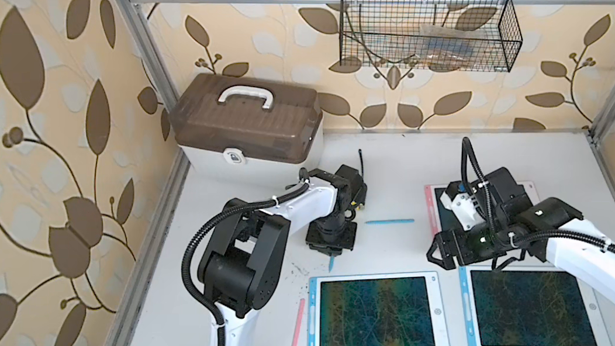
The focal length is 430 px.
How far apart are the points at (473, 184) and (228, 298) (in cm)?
39.7
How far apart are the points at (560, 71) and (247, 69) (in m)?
0.807
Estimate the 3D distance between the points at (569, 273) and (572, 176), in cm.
65.1
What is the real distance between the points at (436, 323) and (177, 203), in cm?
70.5
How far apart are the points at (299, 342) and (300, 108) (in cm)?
50.6
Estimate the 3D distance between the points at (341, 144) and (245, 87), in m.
0.325
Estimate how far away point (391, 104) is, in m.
1.195
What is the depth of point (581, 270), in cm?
53.6
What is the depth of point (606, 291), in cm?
51.4
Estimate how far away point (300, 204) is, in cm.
64.3
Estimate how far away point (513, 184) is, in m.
0.657
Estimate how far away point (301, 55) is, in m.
1.066
